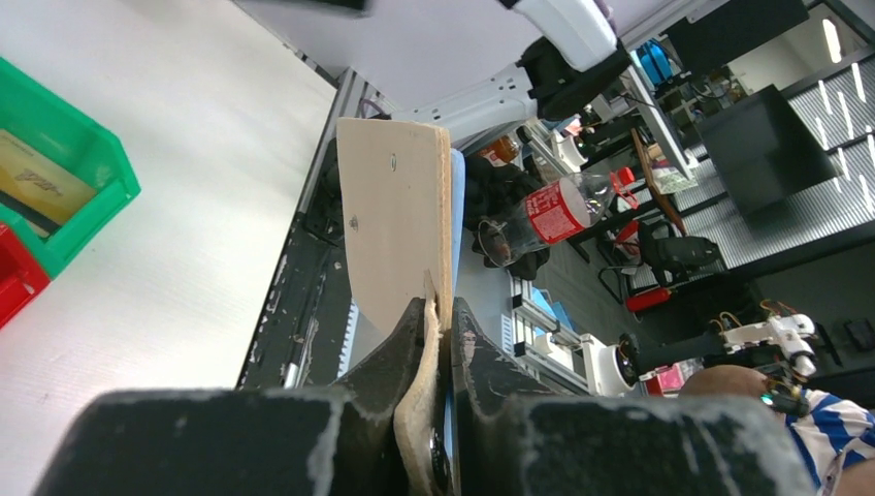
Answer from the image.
Operator: How far forward along the tool axis does the green plastic bin at [43, 121] sit relative to the gripper's fingertips, in centimeters?
Robot: 25 cm
Operator: How far past the fingertips, in the pointing direction, is the red plastic bin at [23, 274], in centimeters?
Robot: 12 cm
Operator: Lateral shift needed to align the end effector with the green plastic bin at [43, 121], in centimeters?
Robot: left by 35 cm
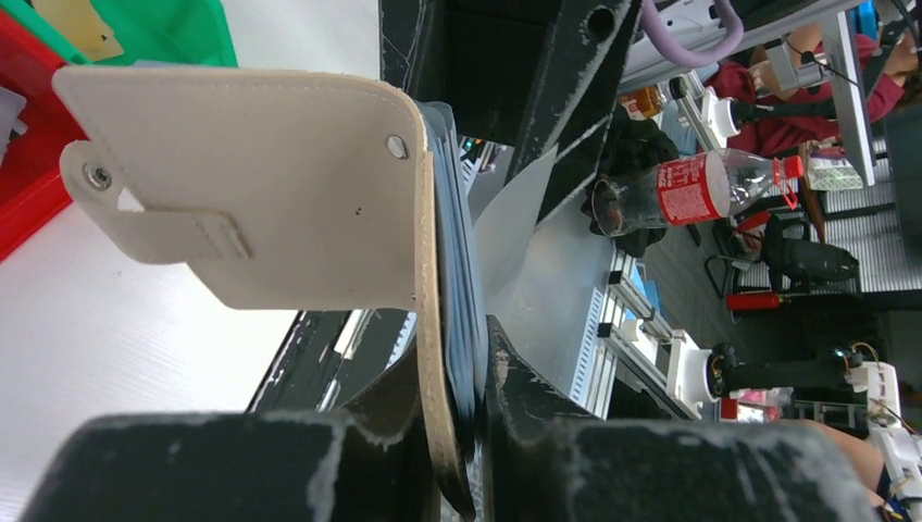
Operator: How far forward along the tool axis does the red bin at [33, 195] sit relative to the gripper's fingertips, in centimeters?
Robot: 14 cm
Operator: Lateral shift needed to align the end effector with the red bin, in centimeters?
Robot: left by 28 cm
